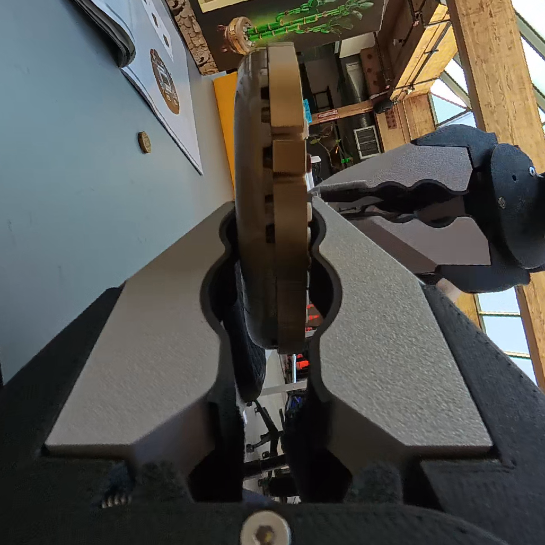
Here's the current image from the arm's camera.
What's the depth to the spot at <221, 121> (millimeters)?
697 mm
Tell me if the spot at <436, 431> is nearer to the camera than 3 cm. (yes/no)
no
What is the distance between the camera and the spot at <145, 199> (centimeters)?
29.5 cm
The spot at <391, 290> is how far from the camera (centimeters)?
9.3 cm
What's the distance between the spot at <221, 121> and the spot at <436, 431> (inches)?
27.5 in
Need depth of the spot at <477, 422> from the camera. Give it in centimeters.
6.8 cm
